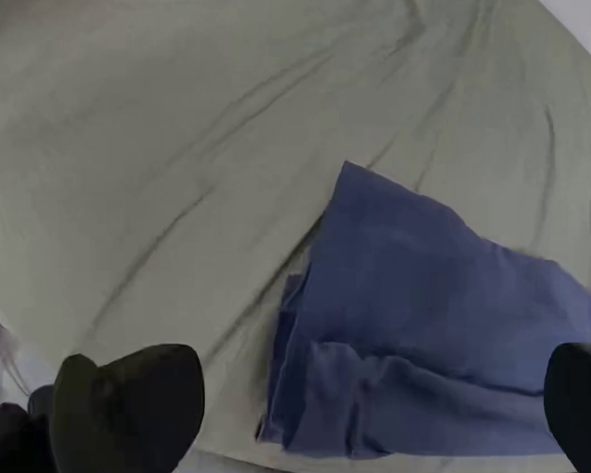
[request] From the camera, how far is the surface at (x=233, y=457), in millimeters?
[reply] About 133 millimeters.
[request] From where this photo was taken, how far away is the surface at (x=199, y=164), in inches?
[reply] Roughly 6.7 inches from the viewpoint.
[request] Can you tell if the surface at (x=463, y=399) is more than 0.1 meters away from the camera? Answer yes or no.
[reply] Yes.
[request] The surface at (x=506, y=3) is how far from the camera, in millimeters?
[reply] It's roughly 425 millimeters from the lens.
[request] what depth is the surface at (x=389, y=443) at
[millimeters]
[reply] I'd estimate 151 millimeters.
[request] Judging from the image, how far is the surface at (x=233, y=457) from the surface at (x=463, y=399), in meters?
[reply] About 0.140 meters, straight-line.
